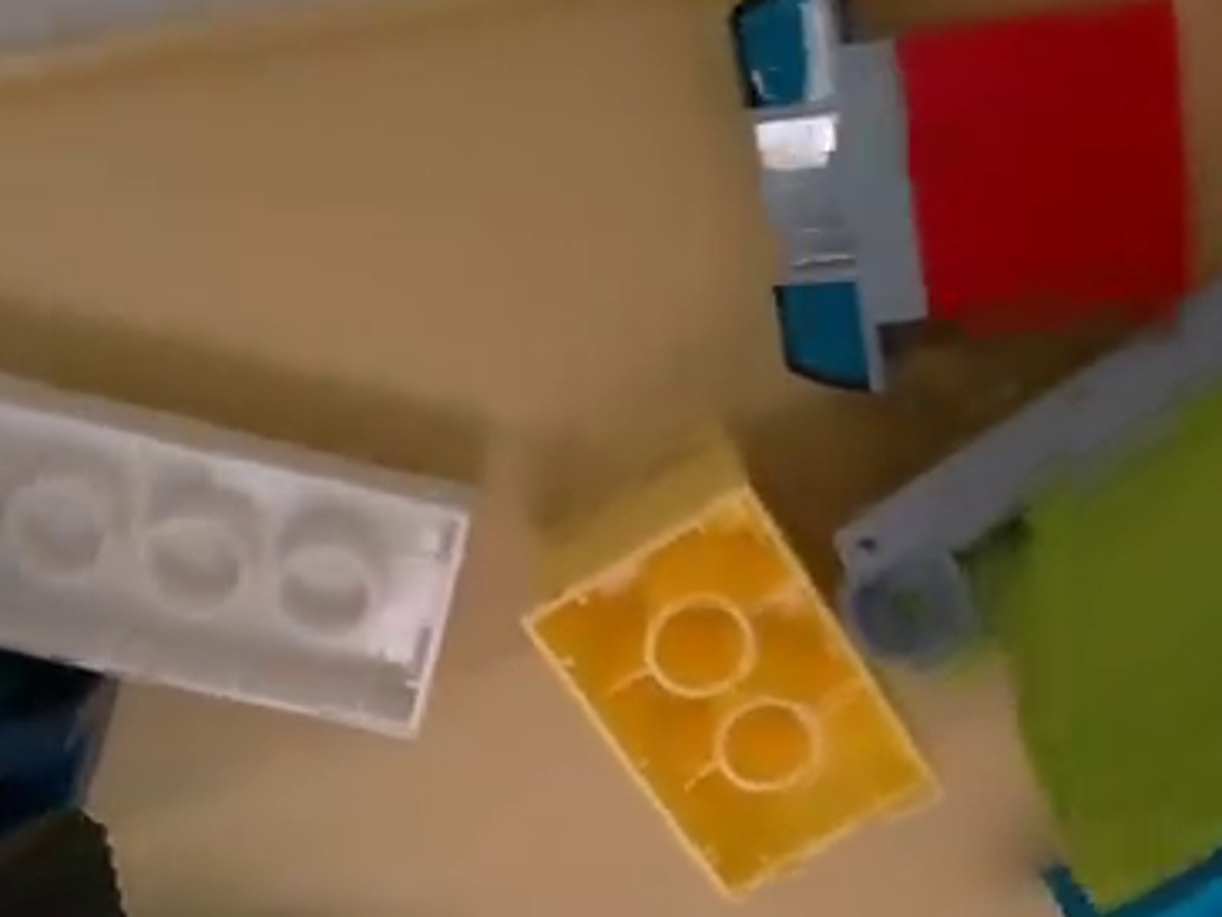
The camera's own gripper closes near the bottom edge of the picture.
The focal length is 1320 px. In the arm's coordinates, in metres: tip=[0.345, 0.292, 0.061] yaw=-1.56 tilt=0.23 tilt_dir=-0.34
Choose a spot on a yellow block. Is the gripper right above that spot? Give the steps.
Yellow block: pixel (736, 700)
Where the gripper would land: (683, 555)
Gap right in the image ≈ 0.007 m
Gap up in the image ≈ -0.019 m
Image right, in the arm's axes = (cos(yaw), sin(yaw)) = (cos(-1.56), sin(-1.56)) = (0.011, -1.000)
Image up, in the arm's axes = (-sin(yaw), cos(yaw)) = (1.000, 0.011)
Move = gap right * image right + gap up * image up = 0.007 * (0.011, -1.000) + (-0.019) * (1.000, 0.011) = (-0.019, -0.007) m
Goal = tip + move = (0.345, 0.292) + (-0.019, -0.007) = (0.326, 0.285) m
Distance to move = sqrt((-0.019)^2 + (-0.007)^2) = 0.02025 m
Lined up (within 0.02 m)? 0.02025 >= 0.02, so no
